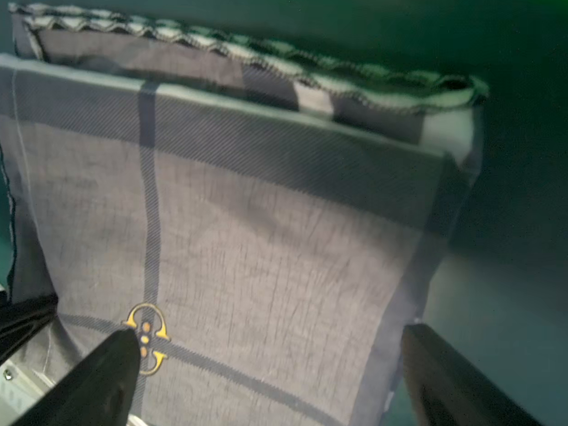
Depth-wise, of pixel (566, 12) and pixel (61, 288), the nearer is pixel (566, 12).
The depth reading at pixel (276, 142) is 11.5 cm.
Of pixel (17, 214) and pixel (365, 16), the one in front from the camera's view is pixel (365, 16).
